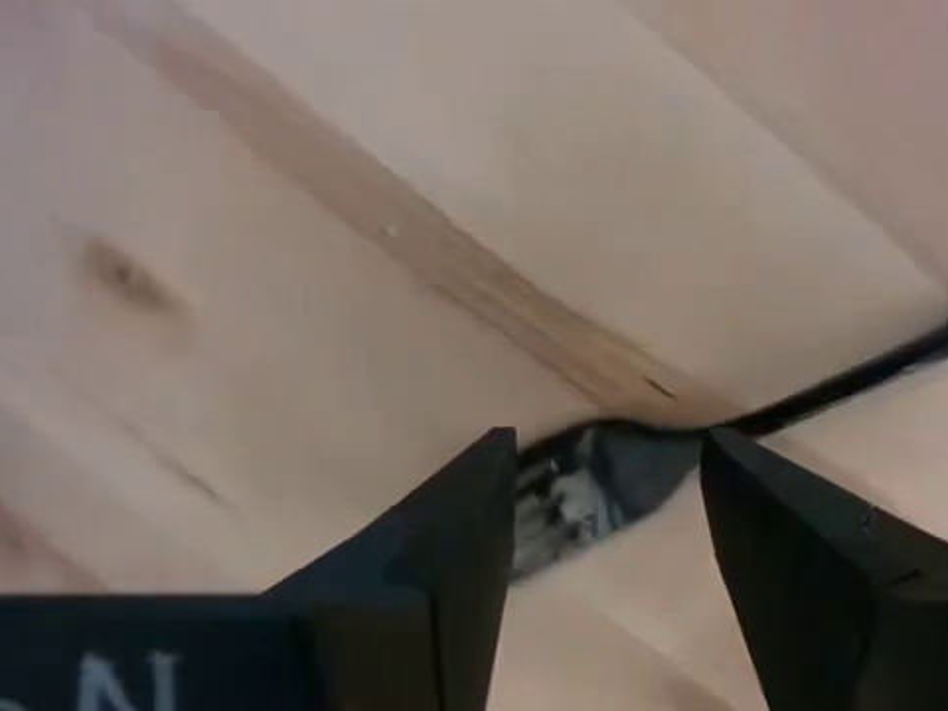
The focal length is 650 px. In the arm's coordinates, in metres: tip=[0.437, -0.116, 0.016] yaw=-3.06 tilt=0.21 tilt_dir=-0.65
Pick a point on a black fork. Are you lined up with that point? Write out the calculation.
Black fork: pixel (615, 469)
Going straight down, the gripper lands at: (631, 436)
Error right in the image ≈ -0.003 m
Error up in the image ≈ -0.007 m
Image right, in the arm's axes = (cos(yaw), sin(yaw)) = (cos(-3.06), sin(-3.06)) = (-0.997, -0.082)
Image up, in the arm's axes = (-sin(yaw), cos(yaw)) = (0.082, -0.997)
Move = error right * image right + error up * image up = -0.003 * (-0.997, -0.082) + (-0.007) * (0.082, -0.997) = (0.002, 0.007) m
Goal = tip + move = (0.437, -0.116) + (0.002, 0.007) = (0.439, -0.109) m
Length of the move = sqrt(0.002^2 + 0.007^2) = 0.007 m
Lined up (within 0.02 m)? 0.007 < 0.02, so yes
